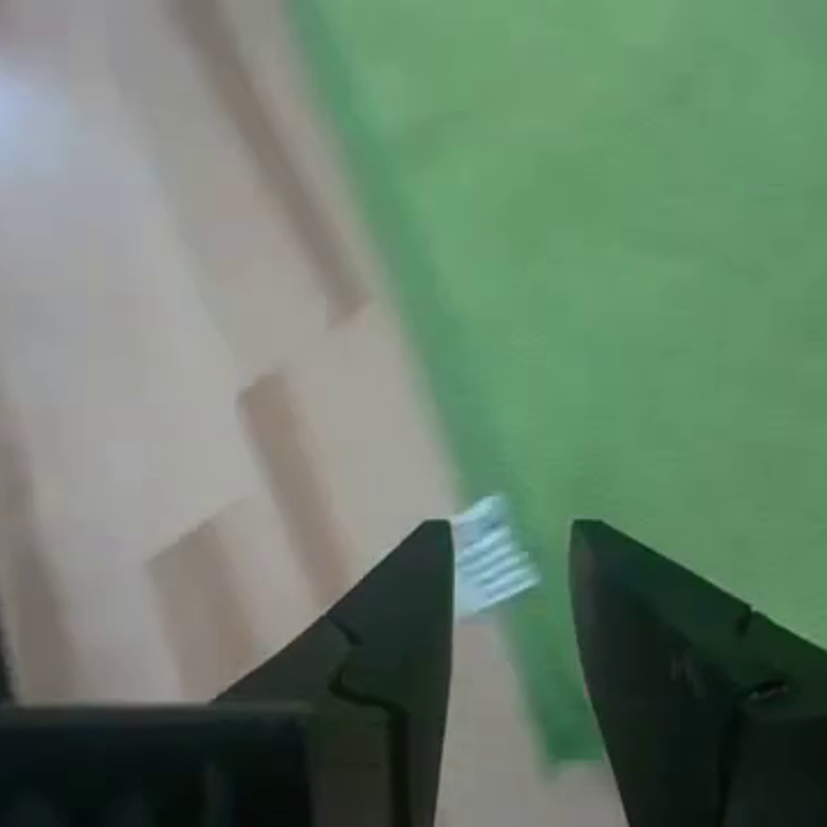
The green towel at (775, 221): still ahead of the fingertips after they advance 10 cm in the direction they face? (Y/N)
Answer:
N.
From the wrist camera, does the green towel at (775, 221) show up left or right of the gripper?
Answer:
Right.
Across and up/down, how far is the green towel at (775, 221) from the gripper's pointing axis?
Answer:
5.9 cm right, 3.9 cm up.
